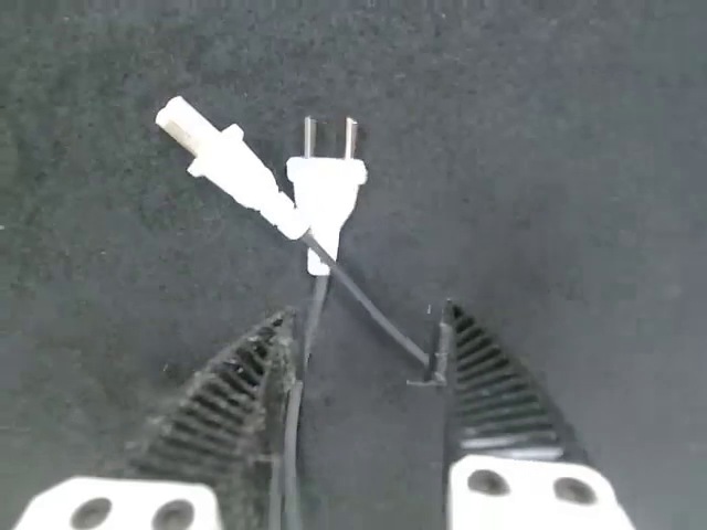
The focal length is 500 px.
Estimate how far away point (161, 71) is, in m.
0.150
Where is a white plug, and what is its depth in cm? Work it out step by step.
Position in the image: (327, 182)
Edge pixels: (287, 168), (356, 194)
Apparent span = sqrt((356 - 287)^2 + (194 - 168)^2) = 74 px
True span: about 2.5 cm
Distance = focal length * true span / apparent span = 500 * 2.5 / 74 = 16.9 cm
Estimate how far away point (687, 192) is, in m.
0.198
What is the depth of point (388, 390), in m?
0.207
